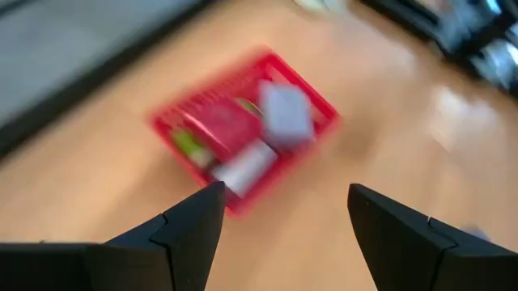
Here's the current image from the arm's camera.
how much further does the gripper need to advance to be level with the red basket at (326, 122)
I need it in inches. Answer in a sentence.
Moving straight along its axis, the tool tip reaches the level of the red basket at (326, 122) after 6.8 in.
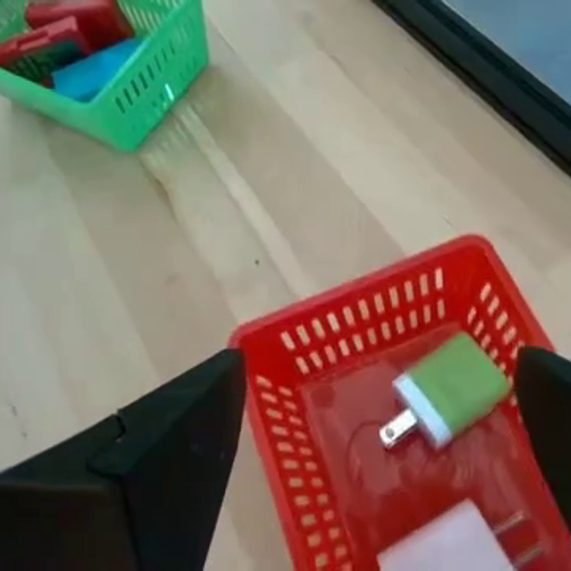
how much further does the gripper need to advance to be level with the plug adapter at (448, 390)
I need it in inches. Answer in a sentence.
Moving straight along its axis, the tool tip reaches the level of the plug adapter at (448, 390) after 3.4 in.
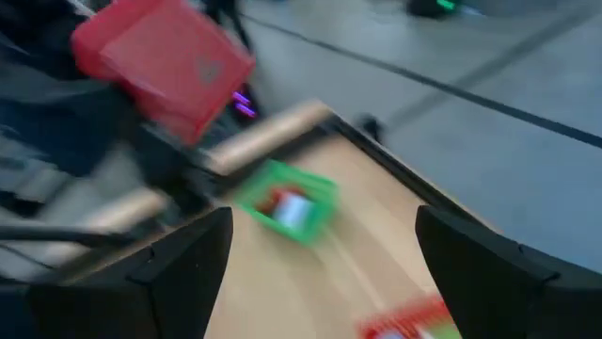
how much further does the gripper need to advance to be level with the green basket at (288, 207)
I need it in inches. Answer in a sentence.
Moving straight along its axis, the tool tip reaches the level of the green basket at (288, 207) after 14.6 in.
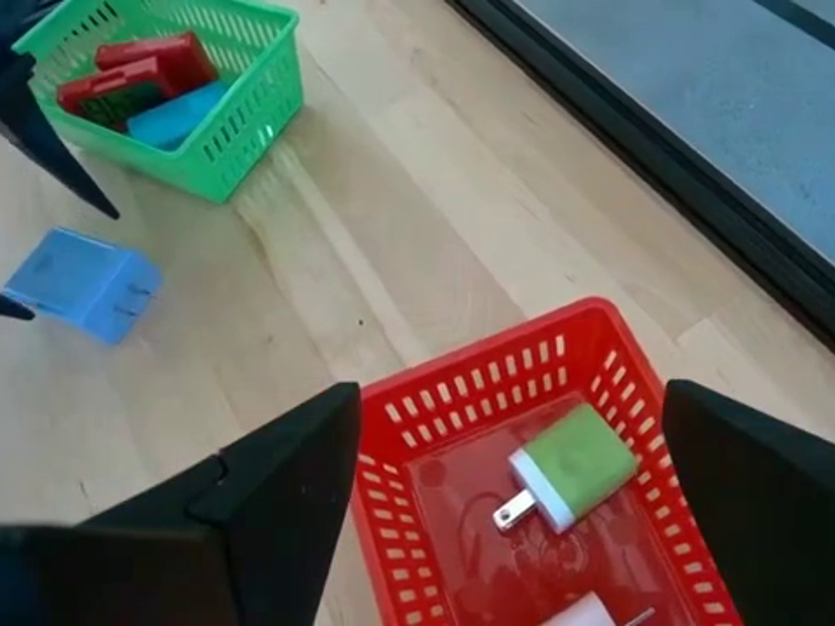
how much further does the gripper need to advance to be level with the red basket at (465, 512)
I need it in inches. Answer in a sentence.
Moving straight along its axis, the tool tip reaches the level of the red basket at (465, 512) after 3.8 in.
